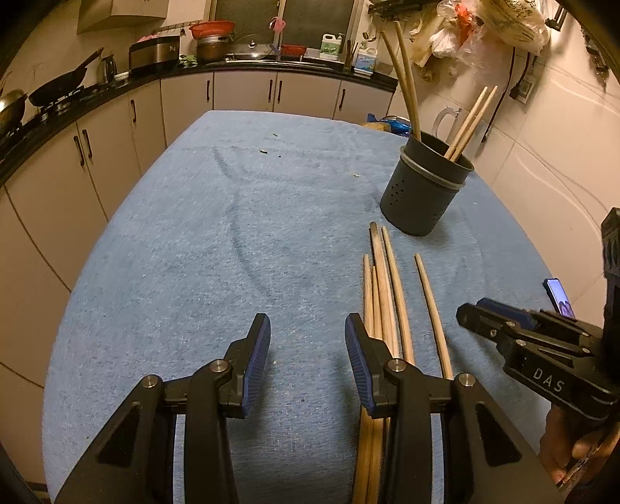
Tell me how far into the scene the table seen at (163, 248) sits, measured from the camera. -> Approx. 18.6 centimetres
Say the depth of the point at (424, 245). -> Approx. 24.7 centimetres
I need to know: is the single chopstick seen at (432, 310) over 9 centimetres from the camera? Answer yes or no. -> Yes
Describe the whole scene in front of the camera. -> A kitchen is seen from above a table, with chopsticks lying on it and a dark holder with more chopsticks standing inside. Gripper jaws reach in from the bottom, and another black gripper is held at the right. Pale cabinets and a dark counter with cookware line the back and left.
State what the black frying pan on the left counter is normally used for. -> Frying food
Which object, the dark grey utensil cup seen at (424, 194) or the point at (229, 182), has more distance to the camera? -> The point at (229, 182)
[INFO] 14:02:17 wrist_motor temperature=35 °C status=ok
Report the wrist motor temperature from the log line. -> 35 °C
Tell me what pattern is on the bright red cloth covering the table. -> The table's covering is blue, not bright red, and it looks mostly plain.
